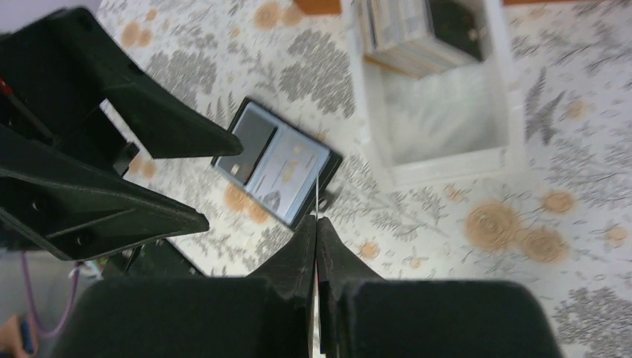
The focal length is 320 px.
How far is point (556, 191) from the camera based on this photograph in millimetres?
274

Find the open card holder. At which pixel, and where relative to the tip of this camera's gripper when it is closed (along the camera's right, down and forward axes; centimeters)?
(278, 161), offset (-4.7, -4.3, 23.1)

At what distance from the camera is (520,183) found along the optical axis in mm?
285

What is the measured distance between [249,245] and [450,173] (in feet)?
0.82

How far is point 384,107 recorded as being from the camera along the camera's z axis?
343mm

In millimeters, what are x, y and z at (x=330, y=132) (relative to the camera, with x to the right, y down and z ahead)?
(13, -57, 367)

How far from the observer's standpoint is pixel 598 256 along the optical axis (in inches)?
10.17

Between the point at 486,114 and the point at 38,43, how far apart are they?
0.33 m

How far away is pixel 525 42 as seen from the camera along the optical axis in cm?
29.3

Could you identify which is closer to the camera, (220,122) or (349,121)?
(349,121)

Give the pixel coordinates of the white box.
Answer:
(436,153)

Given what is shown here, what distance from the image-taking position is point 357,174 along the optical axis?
34.9cm

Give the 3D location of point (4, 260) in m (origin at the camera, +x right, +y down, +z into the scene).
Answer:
(-0.621, 0.154, 0.631)

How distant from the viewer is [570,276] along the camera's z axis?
264 millimetres

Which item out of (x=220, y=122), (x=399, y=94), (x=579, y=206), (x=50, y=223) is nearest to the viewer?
(x=50, y=223)

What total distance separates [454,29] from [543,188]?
15.8 cm

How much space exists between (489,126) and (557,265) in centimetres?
13.3

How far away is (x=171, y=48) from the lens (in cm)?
49.1

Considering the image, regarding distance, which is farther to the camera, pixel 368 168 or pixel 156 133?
pixel 368 168
